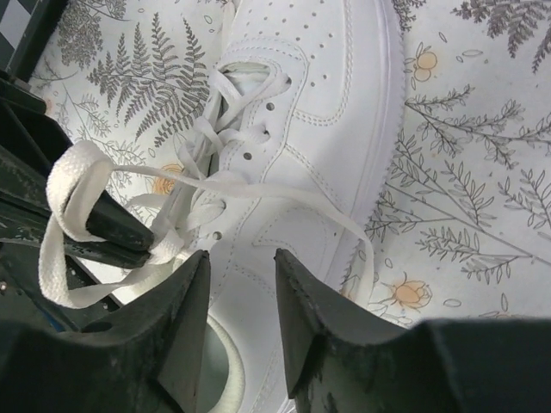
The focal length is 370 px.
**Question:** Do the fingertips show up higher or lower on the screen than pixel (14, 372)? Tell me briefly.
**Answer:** The fingertips are higher in the picture.

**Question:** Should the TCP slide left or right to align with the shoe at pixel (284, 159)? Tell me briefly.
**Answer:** To reach the shoe at pixel (284, 159), the hand has to go right.

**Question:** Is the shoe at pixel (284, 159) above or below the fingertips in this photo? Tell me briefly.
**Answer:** The shoe at pixel (284, 159) appears above the fingertips in the photo.

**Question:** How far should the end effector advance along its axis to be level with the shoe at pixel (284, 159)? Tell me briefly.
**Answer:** The approach-axis offset between the TCP and the shoe at pixel (284, 159) is 0.047 metres.

